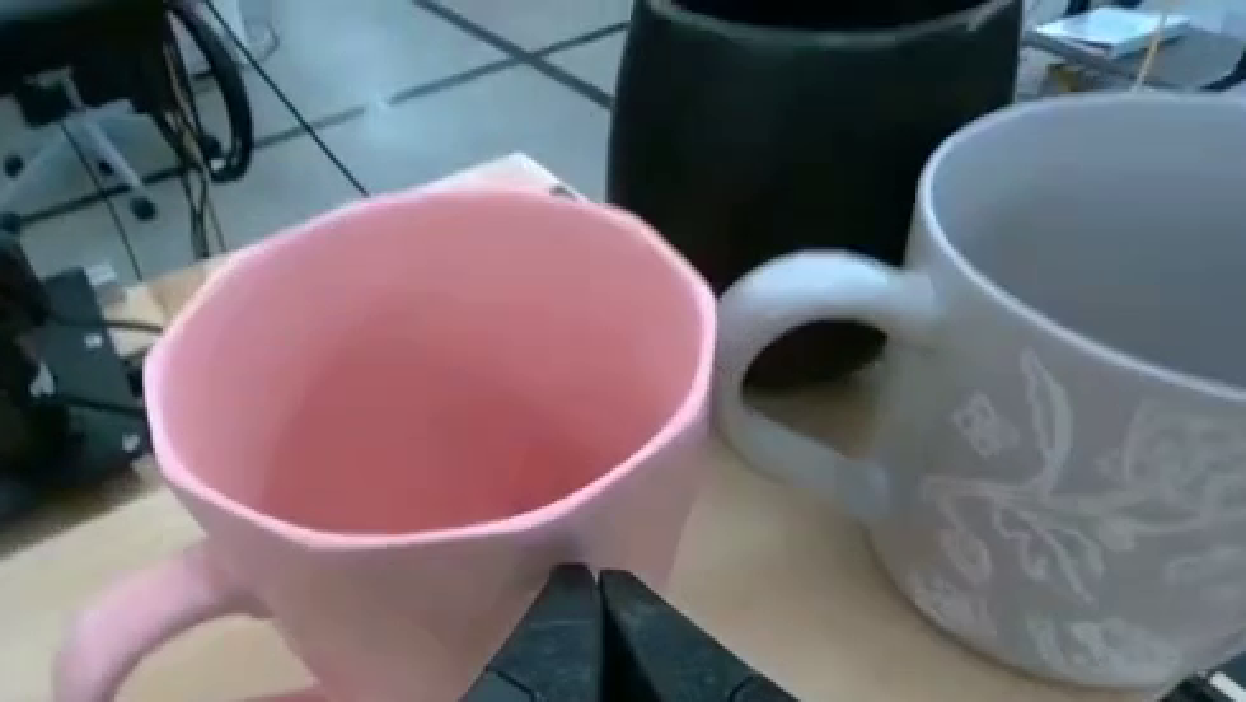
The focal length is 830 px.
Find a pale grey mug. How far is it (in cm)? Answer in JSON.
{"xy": [1079, 408], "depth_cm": 13.4}
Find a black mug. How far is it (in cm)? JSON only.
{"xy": [814, 90], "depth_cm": 18.7}
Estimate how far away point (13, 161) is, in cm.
234.4
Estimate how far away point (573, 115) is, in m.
2.32
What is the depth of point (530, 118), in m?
2.32
